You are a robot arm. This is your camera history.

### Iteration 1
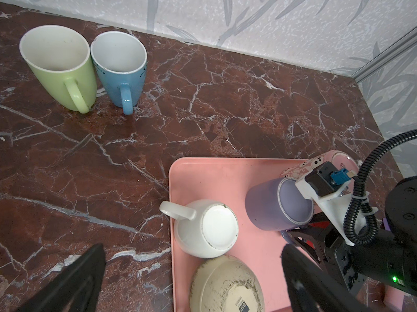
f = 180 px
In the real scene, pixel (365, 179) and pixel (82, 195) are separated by 0.380 meters, point to point.
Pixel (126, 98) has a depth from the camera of 0.259 meters.
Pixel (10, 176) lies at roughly 0.240 meters from the camera.
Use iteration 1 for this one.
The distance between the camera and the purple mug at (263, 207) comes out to 0.321 meters.

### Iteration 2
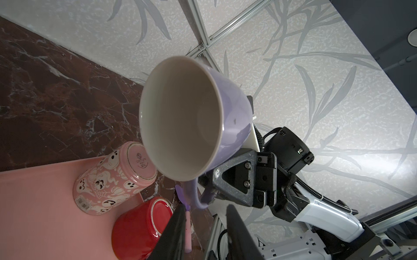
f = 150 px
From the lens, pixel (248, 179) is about 0.182 meters away.

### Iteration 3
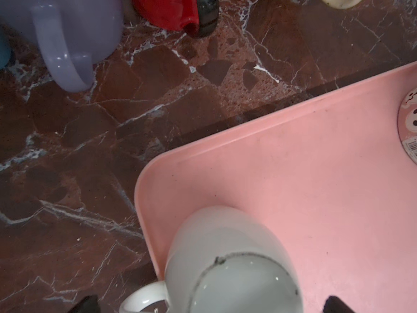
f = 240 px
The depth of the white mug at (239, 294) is 0.099 meters.
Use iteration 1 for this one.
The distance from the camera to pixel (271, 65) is 0.569 meters.
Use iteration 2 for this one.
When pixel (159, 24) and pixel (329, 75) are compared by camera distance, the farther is pixel (329, 75).
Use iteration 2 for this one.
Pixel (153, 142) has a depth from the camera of 0.132 meters.
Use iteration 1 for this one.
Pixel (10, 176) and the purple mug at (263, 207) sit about 0.406 meters from each other.
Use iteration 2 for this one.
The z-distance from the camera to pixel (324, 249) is 0.363 meters.
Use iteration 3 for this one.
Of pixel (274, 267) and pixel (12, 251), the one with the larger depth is pixel (12, 251).
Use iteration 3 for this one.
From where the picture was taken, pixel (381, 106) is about 0.234 meters away.
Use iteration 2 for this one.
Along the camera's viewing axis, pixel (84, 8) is 0.394 meters out.
